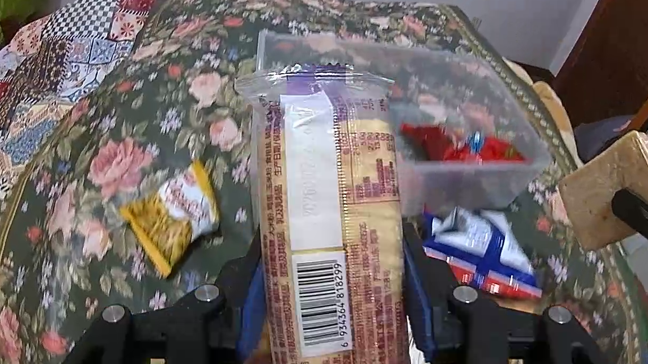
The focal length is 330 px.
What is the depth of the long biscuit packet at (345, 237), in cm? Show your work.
Real size ≈ 4.1 cm
Edges: (262, 249), (401, 230)
Apparent size = sqrt((401 - 262)^2 + (249 - 230)^2) = 140 px
Distance = focal length * real size / apparent size = 330 * 4.1 / 140 = 9.7 cm
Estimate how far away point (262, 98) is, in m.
0.098
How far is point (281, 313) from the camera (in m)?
0.082
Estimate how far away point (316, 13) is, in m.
0.593
